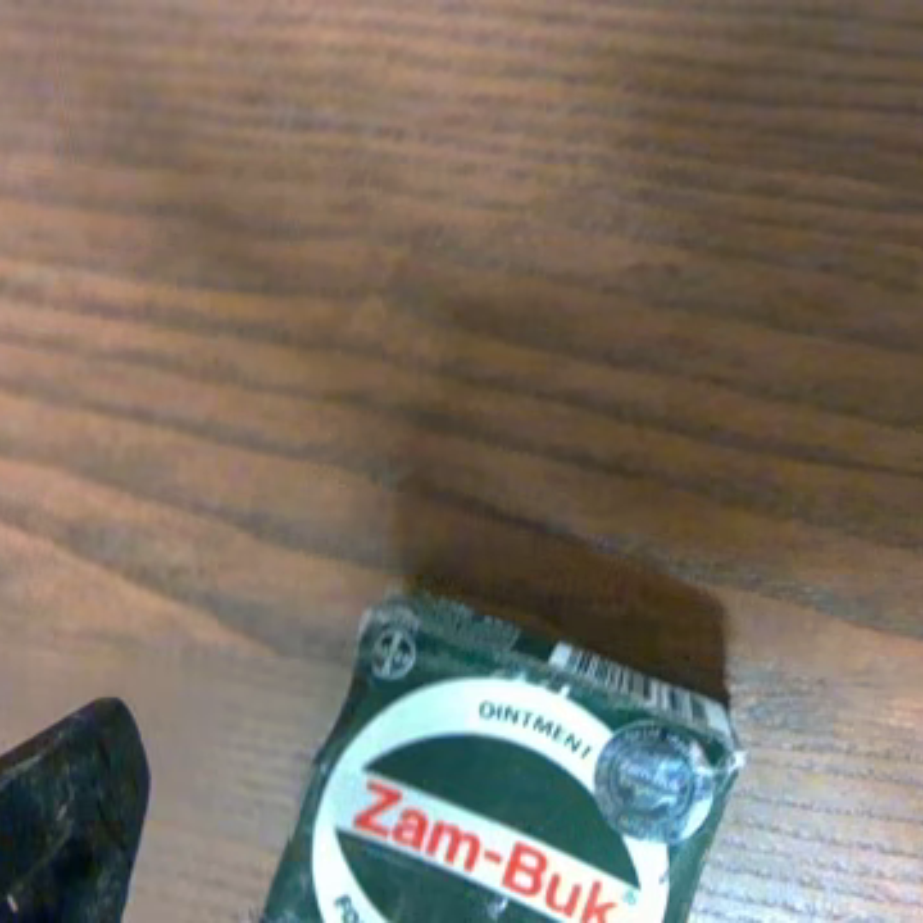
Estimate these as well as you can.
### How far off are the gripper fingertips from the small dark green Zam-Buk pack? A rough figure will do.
0.04 m

